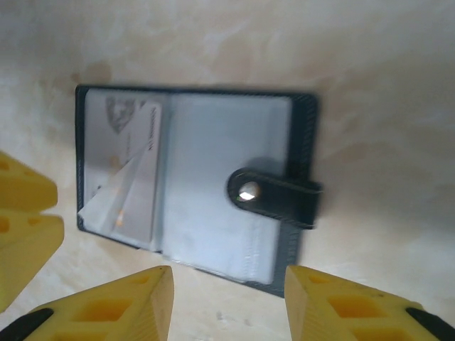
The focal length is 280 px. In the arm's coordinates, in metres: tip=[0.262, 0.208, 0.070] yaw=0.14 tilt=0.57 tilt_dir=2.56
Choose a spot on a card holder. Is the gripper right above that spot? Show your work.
Card holder: pixel (226, 145)
Where the gripper would land: (274, 234)
Offset right in the picture ≈ -0.029 m
Offset up in the picture ≈ 0.045 m
Picture right, in the arm's axes = (cos(yaw), sin(yaw)) = (cos(0.14), sin(0.14)) = (0.990, 0.140)
Picture up, in the arm's axes = (-sin(yaw), cos(yaw)) = (-0.140, 0.990)
Move = offset right × picture right + offset up × picture up = -0.029 × (0.990, 0.140) + 0.045 × (-0.140, 0.990) = (-0.035, 0.040) m
New position = tip + move = (0.262, 0.208) + (-0.035, 0.040) = (0.227, 0.248) m
Length of the move = √((-0.035)² + 0.040²) = 0.053 m
Lined up (within 0.02 m)? 0.053 ≥ 0.02, so no
